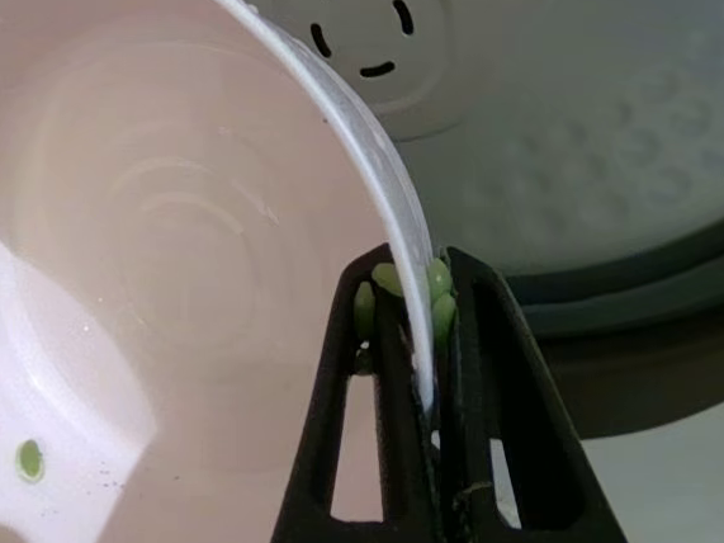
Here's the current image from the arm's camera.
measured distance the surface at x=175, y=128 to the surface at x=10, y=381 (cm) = 7
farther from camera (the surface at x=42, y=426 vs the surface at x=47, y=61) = surface at x=42, y=426
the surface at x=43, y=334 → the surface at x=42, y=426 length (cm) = 2
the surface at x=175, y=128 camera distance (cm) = 16
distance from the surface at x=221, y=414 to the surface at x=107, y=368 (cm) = 3
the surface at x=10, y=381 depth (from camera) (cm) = 18
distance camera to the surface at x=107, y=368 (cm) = 18
